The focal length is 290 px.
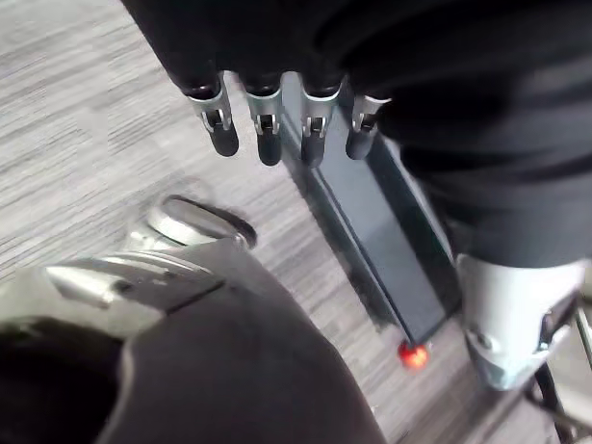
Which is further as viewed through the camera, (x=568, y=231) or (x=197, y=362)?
(x=197, y=362)

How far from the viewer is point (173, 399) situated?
0.085m

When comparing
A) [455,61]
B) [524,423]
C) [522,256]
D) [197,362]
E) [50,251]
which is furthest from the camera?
[524,423]

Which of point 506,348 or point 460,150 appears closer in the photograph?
point 460,150

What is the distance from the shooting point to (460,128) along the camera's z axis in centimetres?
5.6

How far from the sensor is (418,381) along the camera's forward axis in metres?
0.729

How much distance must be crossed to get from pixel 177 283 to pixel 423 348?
702 mm

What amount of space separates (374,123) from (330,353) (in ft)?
0.369

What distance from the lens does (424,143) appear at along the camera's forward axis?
2.52 inches

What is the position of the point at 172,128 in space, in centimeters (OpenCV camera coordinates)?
(-22.3, -16.9, 54.2)

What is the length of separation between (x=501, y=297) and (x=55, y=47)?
2.188 feet

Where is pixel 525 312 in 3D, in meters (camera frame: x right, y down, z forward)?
(0.073, 0.029, 0.091)

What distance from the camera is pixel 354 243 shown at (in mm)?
545

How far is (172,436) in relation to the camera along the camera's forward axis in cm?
7.5

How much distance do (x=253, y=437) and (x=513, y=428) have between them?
1.142 m

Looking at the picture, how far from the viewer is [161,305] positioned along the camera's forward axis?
0.123 metres

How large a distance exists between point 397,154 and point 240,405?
570mm

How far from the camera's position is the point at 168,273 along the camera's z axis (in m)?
0.162

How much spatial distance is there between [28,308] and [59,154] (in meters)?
0.472

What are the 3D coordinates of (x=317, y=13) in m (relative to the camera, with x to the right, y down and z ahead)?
(0.004, -0.039, 0.057)

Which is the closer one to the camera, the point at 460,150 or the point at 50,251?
the point at 460,150

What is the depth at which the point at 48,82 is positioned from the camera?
0.477 meters

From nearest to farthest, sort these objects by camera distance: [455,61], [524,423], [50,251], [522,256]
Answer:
1. [455,61]
2. [522,256]
3. [50,251]
4. [524,423]
